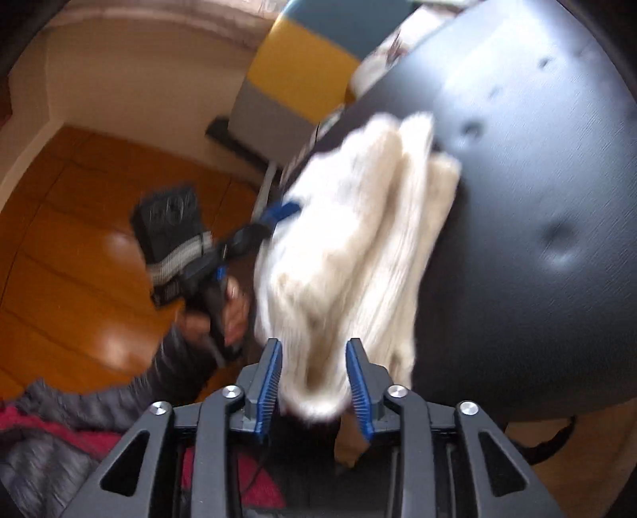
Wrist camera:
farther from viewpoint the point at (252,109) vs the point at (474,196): point at (252,109)
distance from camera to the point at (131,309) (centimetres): 114.1
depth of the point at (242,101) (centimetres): 101.2
